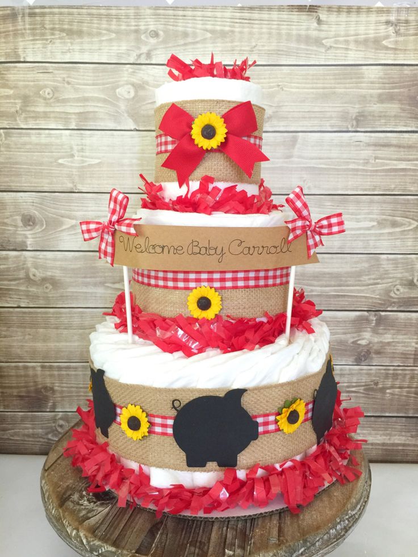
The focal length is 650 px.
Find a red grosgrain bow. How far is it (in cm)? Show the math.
Location: (230, 147)
Edges: (162, 131), (256, 129)
Size in the image = sqrt((256 - 162)^2 + (131 - 129)^2) = 94 px
True size ≈ 9.1 cm
Distance from the camera = focal length * true size / size in the image = 650 * 9.1 / 94 = 62.9 cm
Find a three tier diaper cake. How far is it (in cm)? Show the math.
Location: (211, 323)
Edges: (204, 65), (218, 514)
Size in the image = sqrt((218 - 204)^2 + (514 - 65)^2) = 449 px
True size ≈ 43.3 cm
Distance from the camera = focal length * true size / size in the image = 650 * 43.3 / 449 = 62.7 cm
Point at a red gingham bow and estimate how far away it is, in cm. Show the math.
Location: (110, 226)
Edges: (99, 258), (125, 195)
Size in the image = sqrt((125 - 99)^2 + (258 - 195)^2) = 68 px
True size ≈ 6.6 cm
Distance from the camera = focal length * true size / size in the image = 650 * 6.6 / 68 = 63.1 cm
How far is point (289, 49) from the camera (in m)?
0.826
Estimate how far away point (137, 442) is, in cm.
61.9
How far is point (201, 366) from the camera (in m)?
0.588
